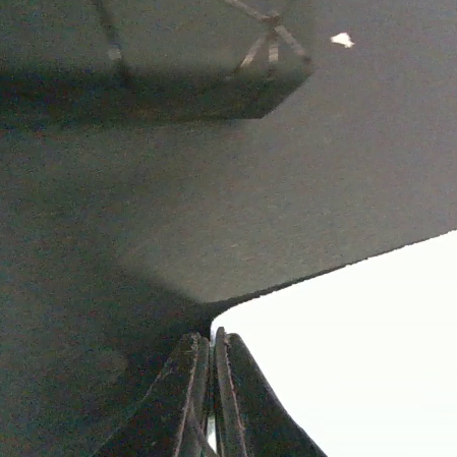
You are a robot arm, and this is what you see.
> Is the gripper to the left of the black case near (4,45) in the image? Answer in JSON.
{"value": false}
> Should the gripper go up or down in the onboard camera view so it's aimed squarely at the black case near (4,45)? Answer in JSON.
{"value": "up"}
